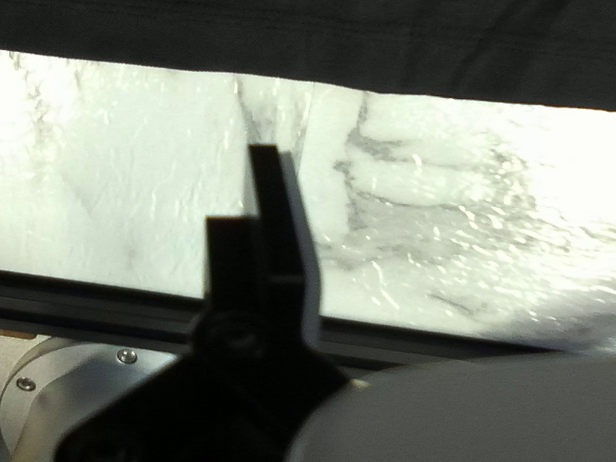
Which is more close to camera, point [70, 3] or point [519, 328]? point [70, 3]
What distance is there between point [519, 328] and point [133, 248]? about 0.169 m
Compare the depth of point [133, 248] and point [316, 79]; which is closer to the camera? point [316, 79]
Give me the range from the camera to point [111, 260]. about 0.356 m
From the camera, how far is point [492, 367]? about 0.082 m
